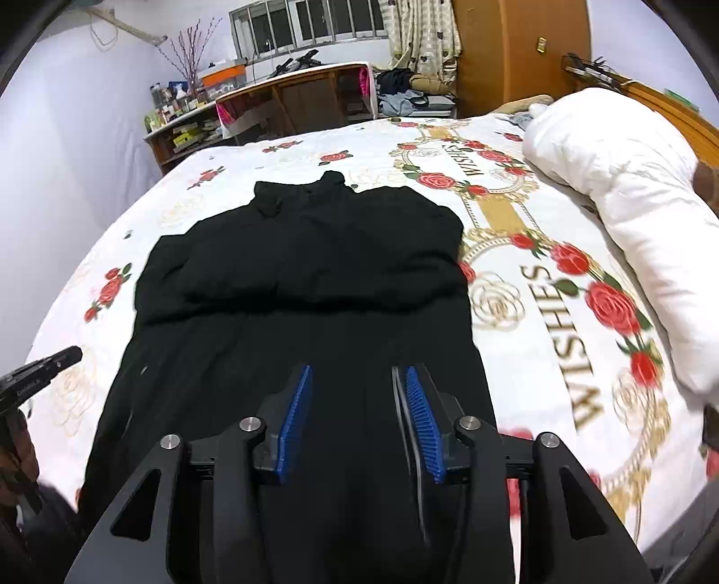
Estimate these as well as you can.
closer to camera (the spot at pixel (x=553, y=310) vs the spot at pixel (x=157, y=397)): the spot at pixel (x=157, y=397)
camera-to-spot at pixel (x=369, y=274) distance: 32 cm
direct distance the spot at pixel (x=369, y=274)–the spot at pixel (x=572, y=291): 32 cm
the spot at pixel (x=572, y=291) depth (from camera): 34 cm
the spot at pixel (x=498, y=158) camera depth: 67 cm
closer to viewer the spot at pixel (x=583, y=193) vs the spot at pixel (x=210, y=205): the spot at pixel (x=583, y=193)
